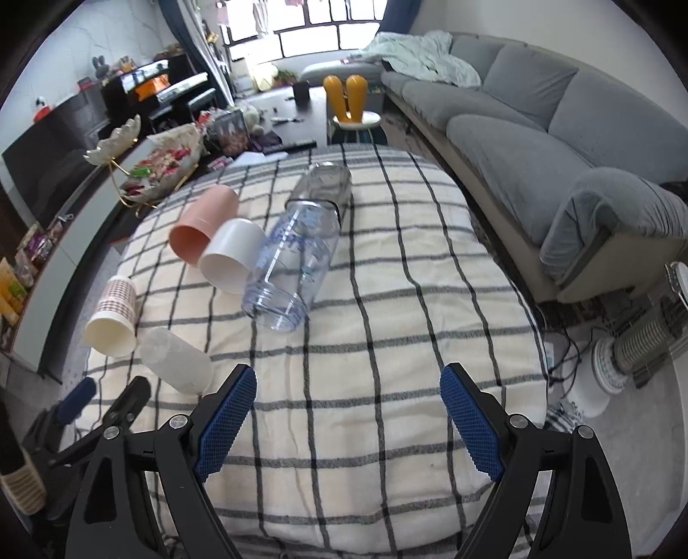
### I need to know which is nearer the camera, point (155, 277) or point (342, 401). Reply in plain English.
Of point (155, 277) and point (342, 401), the one in front from the camera's view is point (342, 401).

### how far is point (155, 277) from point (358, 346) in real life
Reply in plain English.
In the real scene, point (358, 346) and point (155, 277) are separated by 30.7 cm, point to point.

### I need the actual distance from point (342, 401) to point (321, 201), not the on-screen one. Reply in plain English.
Point (342, 401) and point (321, 201) sit about 19.9 cm from each other.

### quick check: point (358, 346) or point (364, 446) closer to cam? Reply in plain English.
Of the two, point (358, 346) and point (364, 446), the one nearest the camera is point (364, 446).

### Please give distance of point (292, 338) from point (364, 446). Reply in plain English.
The direct distance between point (292, 338) and point (364, 446) works out to 12.0 cm.

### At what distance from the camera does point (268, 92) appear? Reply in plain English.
From where the picture was taken, point (268, 92) is about 306.3 cm away.

